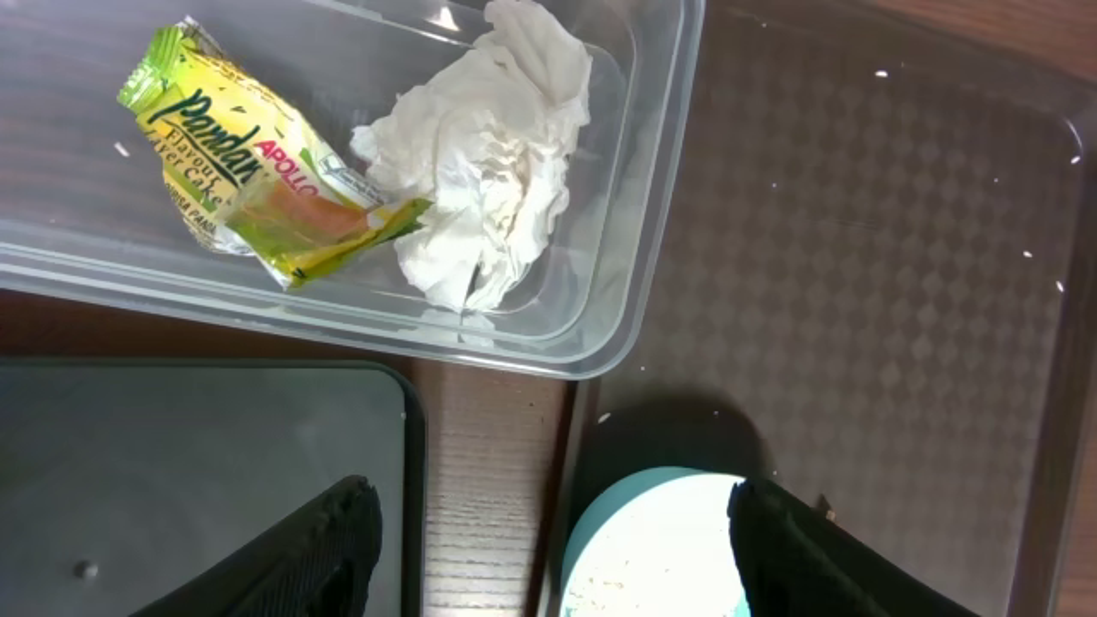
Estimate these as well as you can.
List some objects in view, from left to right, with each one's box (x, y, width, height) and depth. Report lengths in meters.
clear plastic container: [0, 0, 703, 379], 0.220 m
dark gray tray: [0, 360, 425, 257], 0.226 m
yellow snack wrapper: [118, 17, 312, 271], 0.217 m
crumpled white tissue: [351, 0, 240, 310], 0.199 m
brown plastic tray: [542, 0, 555, 615], 0.296 m

